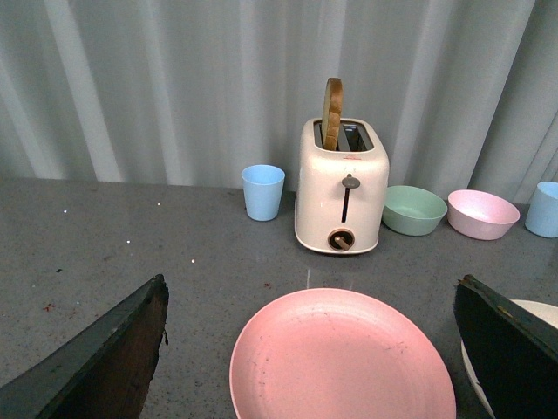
pink plate in view: yes
